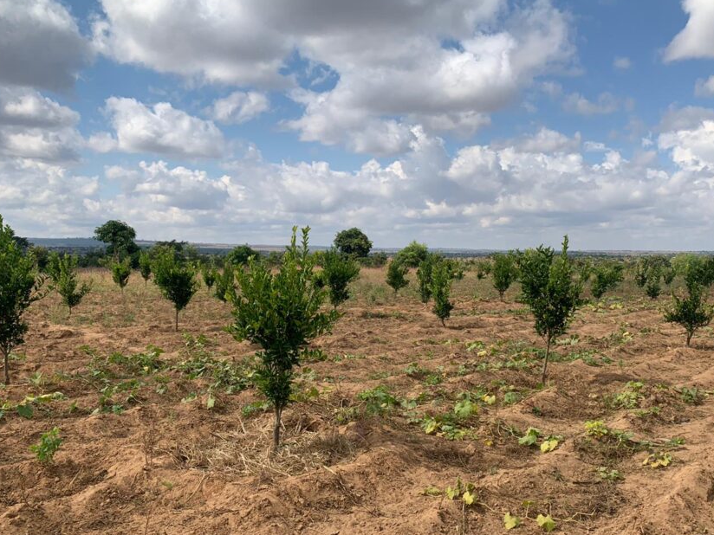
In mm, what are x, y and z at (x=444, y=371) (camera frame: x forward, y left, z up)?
(12975, -2275, -2730)

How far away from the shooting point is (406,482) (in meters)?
6.77

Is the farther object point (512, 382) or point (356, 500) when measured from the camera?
point (512, 382)

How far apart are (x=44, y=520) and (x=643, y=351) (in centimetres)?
1678

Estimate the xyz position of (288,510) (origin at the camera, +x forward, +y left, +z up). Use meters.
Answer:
(5.90, 0.83, -2.93)

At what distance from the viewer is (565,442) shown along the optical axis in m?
8.20

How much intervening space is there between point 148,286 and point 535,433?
3318 centimetres

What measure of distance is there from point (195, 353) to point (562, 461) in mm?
10411

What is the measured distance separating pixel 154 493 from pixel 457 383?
7325mm

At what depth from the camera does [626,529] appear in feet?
18.8

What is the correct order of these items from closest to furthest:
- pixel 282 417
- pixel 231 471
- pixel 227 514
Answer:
pixel 227 514
pixel 231 471
pixel 282 417

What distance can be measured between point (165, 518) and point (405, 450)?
11.5 feet

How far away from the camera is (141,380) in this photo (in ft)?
37.5

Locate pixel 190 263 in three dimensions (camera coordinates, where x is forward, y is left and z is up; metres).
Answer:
(20.28, 6.84, 0.13)

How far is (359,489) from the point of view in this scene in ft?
21.5

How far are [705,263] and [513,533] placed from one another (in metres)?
38.6

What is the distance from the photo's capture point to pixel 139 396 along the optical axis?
33.4ft

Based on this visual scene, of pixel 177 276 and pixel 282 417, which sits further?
pixel 177 276

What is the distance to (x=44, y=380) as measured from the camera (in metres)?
11.0

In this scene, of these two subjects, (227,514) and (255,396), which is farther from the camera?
(255,396)

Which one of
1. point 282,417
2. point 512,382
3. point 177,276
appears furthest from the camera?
point 177,276

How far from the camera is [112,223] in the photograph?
62.6 metres

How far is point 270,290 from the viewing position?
723 cm
